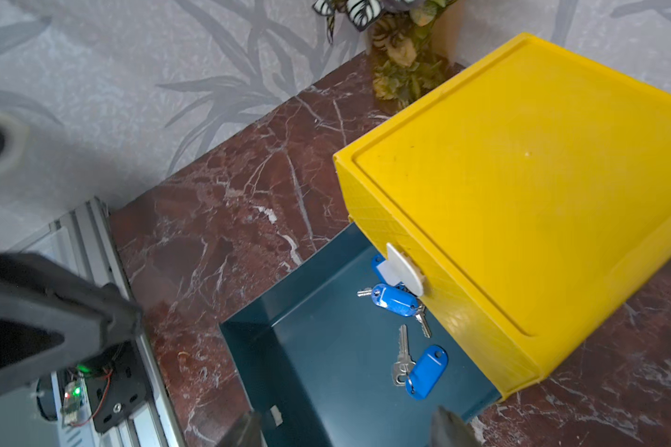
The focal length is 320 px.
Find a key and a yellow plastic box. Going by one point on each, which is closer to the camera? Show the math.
Key: pixel (404, 364), depth ≈ 30.1 cm
Yellow plastic box: pixel (541, 180), depth ≈ 20.4 cm
Compare the depths: 20.4 < 30.1
Closer: yellow plastic box
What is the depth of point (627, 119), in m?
0.214
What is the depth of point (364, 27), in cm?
39.9
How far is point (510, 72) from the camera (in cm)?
25.6
